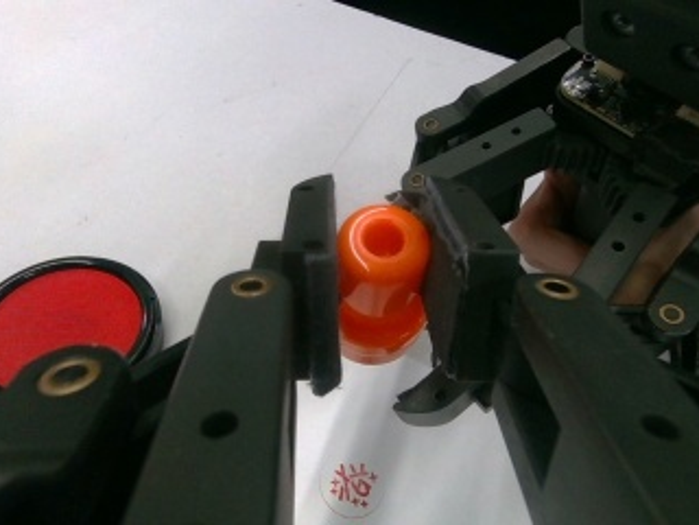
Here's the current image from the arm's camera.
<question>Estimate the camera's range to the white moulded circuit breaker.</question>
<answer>There isn't a white moulded circuit breaker in this view.</answer>
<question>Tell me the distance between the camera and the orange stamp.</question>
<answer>Roughly 9.6cm.</answer>
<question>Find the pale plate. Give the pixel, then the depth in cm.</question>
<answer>The camera can't see the pale plate from here.</answer>
